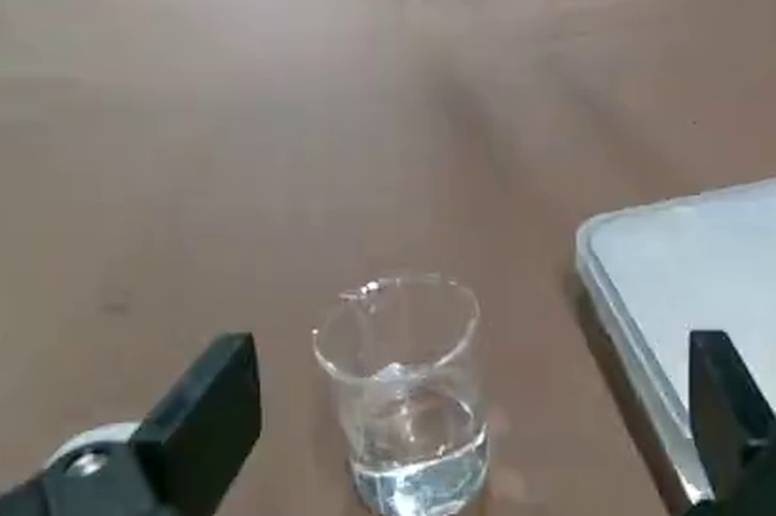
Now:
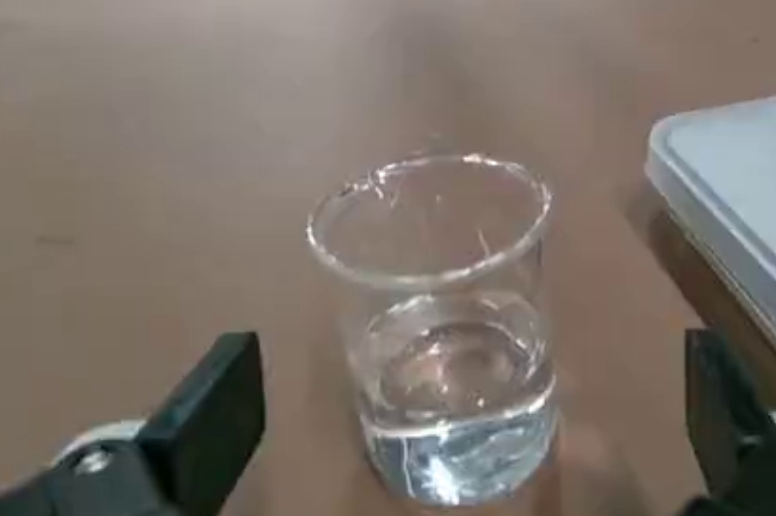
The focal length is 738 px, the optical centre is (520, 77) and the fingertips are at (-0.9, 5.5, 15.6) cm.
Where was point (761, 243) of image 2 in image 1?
[642, 339]
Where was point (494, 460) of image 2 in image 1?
[441, 492]
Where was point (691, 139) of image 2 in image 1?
[609, 240]
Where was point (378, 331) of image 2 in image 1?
[362, 397]
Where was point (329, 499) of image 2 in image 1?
out of view
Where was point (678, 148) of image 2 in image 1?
[597, 250]
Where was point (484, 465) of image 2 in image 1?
[434, 496]
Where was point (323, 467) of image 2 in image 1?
[324, 493]
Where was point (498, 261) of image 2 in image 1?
[442, 361]
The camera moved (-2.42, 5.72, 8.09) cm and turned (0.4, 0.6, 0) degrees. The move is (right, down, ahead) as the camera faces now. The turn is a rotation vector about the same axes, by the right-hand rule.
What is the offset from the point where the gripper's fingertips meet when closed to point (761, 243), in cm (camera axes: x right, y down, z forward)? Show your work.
Match in image 1: (642, 339)
Lens distortion: small
Without the rotation = (642, 339) rotated by (-0.4, -0.6, 0) degrees = (634, 344)
Disparity in x = 634 - 761 = -127 px
Pixels from centre = 634 - 520 = 114 px
Depth = (focal length × move right - pixels from centre × move ahead) / disparity = (738 × (-2.42) - 114 × 8.09) / (-127) = (-1785.96 - 922.26) / (-127) = -2708.22 / (-127) = 21.3 cm
Right of the camera = (x - centre x) × depth / focal length = (761 - 520) × 21.3 / 738 = 7.0 cm
Down from the camera = (y - centre y) × depth / focal length = (243 - 77) × 21.3 / 738 = 4.8 cm
From the fingertips = (right, down, depth) - fingertips = (7.0, 4.8, 21.3) - (-0.9, 5.5, 15.6) = (7.9, -0.7, 5.7) cm
Would the fingertips close on that exact spot? no
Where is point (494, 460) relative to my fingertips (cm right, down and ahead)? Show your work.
Match in image 1: (441, 492)
Lens distortion: small
Without the rotation = (441, 492) rotated by (-0.4, -0.6, 0) degrees = (433, 499)
Disparity in x = 433 - 494 = -61 px
Pixels from centre = 433 - 520 = -87 px
Depth = (focal length × move right - pixels from centre × move ahead) / disparity = (738 × (-2.42) - (-87) × 8.09) / (-61) = (-1785.96 - (-703.83)) / (-61) = -1082.13 / (-61) = 17.7 cm
Right of the camera = (x - centre x) × depth / focal length = (494 - 520) × 17.7 / 738 = -0.6 cm
Down from the camera = (y - centre y) × depth / focal length = (460 - 77) × 17.7 / 738 = 9.2 cm
From the fingertips = (right, down, depth) - fingertips = (-0.6, 9.2, 17.7) - (-0.9, 5.5, 15.6) = (0.3, 3.7, 2.1) cm
Would the fingertips close on that exact spot? no
